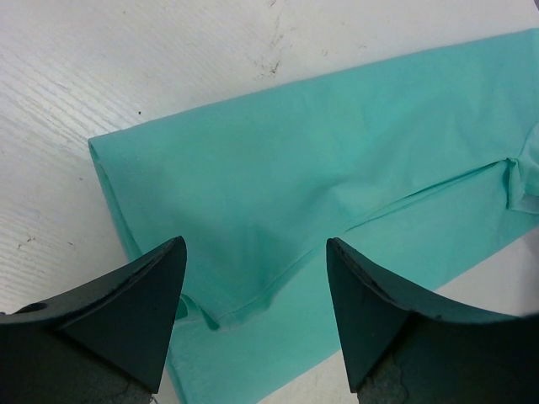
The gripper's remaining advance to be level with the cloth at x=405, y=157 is 13.6 cm.
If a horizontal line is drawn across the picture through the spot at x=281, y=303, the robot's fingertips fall above it.
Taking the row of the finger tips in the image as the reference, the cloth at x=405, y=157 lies above it.
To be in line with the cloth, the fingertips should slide 12.3 cm right.
